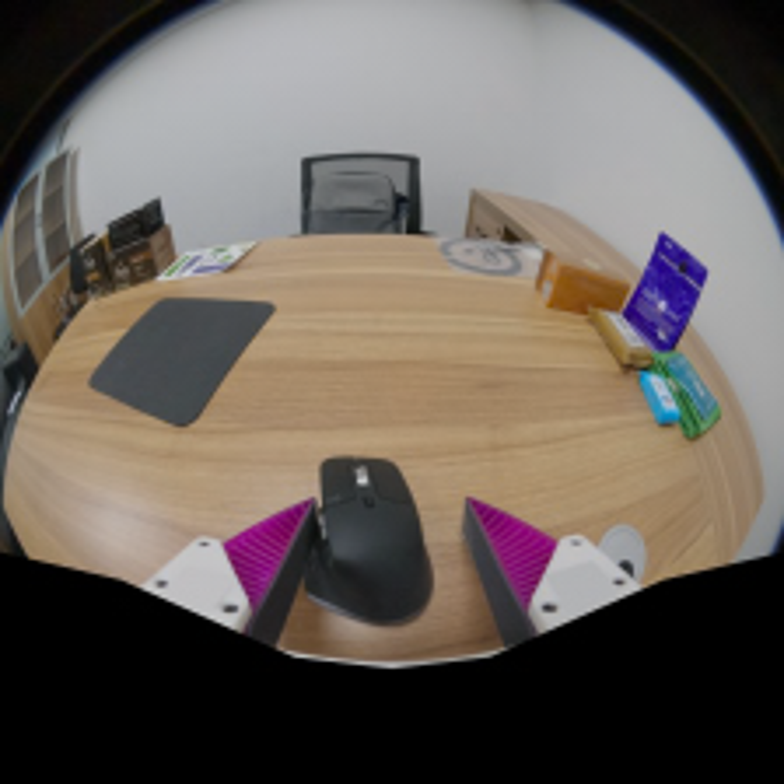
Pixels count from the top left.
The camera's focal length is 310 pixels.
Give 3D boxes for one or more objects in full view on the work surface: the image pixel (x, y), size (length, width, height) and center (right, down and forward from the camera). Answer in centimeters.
- black computer mouse: [369, 561]; [9.8, 7.4, 5.5]; [-1.2, 9.1, 16.7] cm

